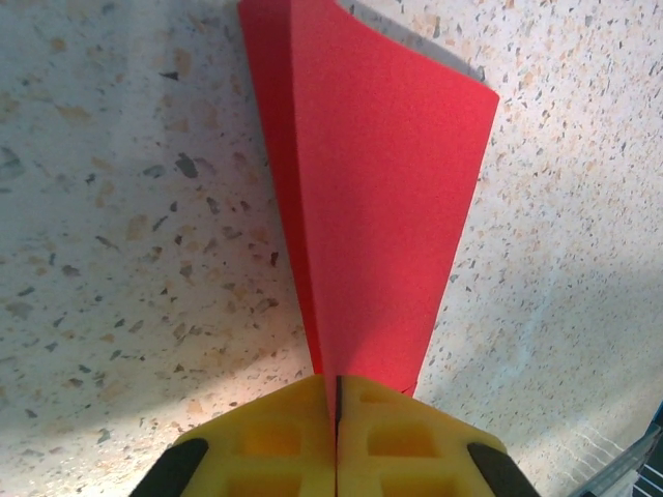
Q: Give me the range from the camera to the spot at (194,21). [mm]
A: Approximately 69 millimeters.
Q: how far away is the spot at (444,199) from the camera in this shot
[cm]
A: Approximately 12.1 centimeters.
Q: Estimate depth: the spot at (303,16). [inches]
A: Approximately 3.0 inches.
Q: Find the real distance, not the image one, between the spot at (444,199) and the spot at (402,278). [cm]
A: Approximately 2.7 centimeters.
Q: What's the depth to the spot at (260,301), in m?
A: Approximately 0.097 meters.
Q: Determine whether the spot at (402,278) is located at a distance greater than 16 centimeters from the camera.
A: Nope.
